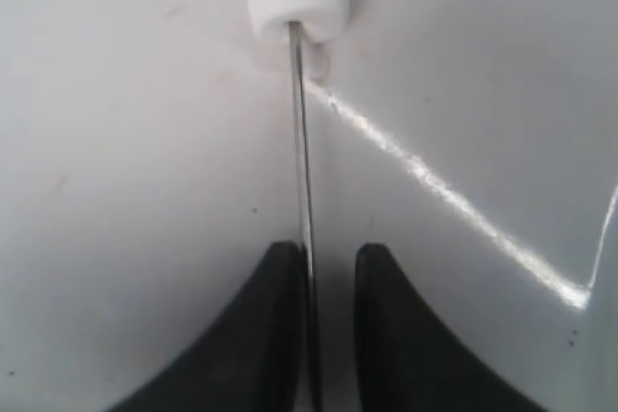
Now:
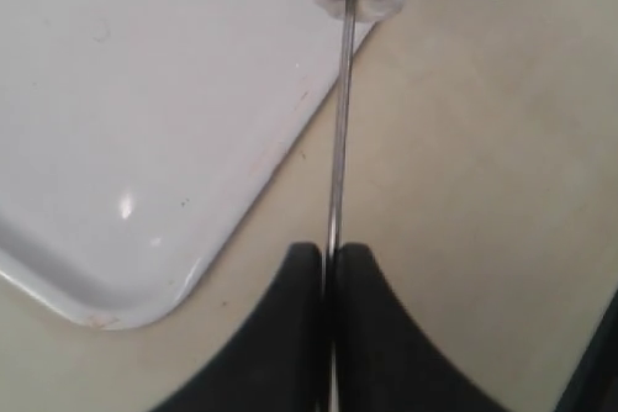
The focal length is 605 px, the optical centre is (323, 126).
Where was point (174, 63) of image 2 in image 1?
[475, 37]
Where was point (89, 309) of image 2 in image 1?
out of view
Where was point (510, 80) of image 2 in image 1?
out of view
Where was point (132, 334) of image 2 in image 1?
out of view
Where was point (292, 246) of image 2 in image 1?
on the gripper
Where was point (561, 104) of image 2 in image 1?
out of view
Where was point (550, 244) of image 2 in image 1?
out of view
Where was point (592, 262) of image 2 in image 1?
out of view
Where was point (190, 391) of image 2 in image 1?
on the gripper
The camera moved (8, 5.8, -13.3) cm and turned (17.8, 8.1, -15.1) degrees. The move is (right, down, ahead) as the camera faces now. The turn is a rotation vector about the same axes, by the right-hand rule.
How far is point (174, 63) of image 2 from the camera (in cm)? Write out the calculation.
Same point in image 1: (475, 37)
Lens distortion: small
Corrected for the turn = (475, 37) rotated by (-17.8, -8.1, 15.1) degrees = (381, 256)
Parallax in x = 381 - 174 = 207 px
Pixels from centre = 381 - 323 = 58 px
Depth = (focal length × move right - pixels from centre × move ahead) / parallax = (605 × 8 - 58 × (-13.3)) / 207 = (4840 - (-771.4)) / 207 = 5611.4 / 207 = 27.1 cm
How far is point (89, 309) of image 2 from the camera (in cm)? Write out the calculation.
Same point in image 1: out of view, so can't triangulate
Estimated depth ≈ 21.0 cm
